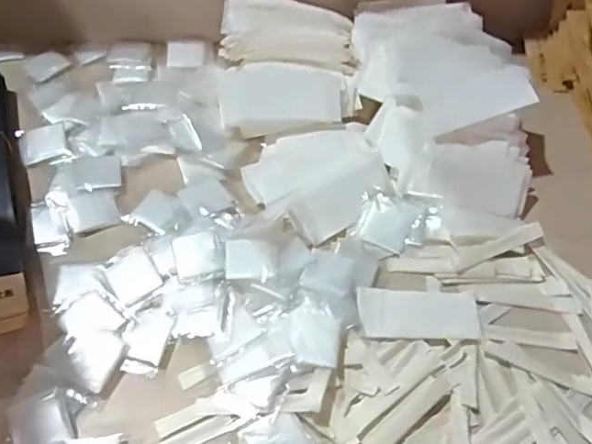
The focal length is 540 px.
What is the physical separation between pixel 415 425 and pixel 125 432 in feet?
0.68

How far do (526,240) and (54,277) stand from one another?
15.95 inches

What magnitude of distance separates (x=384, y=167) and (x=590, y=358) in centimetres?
23.0

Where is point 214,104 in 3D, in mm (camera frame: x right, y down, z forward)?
(-81, -117, 536)

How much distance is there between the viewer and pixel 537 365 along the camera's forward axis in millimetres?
431

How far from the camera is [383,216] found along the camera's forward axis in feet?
1.60

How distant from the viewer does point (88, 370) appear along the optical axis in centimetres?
39.8

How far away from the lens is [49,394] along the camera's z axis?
1.269 feet

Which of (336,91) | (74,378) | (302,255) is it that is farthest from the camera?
(336,91)

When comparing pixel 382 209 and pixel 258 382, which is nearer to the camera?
pixel 258 382

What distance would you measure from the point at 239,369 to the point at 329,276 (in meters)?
0.11

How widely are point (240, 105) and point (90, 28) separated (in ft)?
0.68

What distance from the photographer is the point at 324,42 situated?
538 millimetres

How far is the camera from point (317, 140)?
52.0cm

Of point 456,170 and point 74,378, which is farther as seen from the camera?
point 456,170

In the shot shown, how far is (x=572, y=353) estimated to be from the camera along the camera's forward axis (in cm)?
43.9

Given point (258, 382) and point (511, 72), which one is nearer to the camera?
point (258, 382)

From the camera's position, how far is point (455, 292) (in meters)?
0.46

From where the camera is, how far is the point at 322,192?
19.61 inches

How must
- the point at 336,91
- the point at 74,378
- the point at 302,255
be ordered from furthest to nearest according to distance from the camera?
the point at 336,91
the point at 302,255
the point at 74,378

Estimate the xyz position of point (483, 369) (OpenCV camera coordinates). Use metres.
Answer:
(0.145, 0.114, 0.427)

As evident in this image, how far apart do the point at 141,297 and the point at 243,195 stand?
133 millimetres

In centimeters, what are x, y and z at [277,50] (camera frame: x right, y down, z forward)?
(-1.9, -17.4, 55.0)
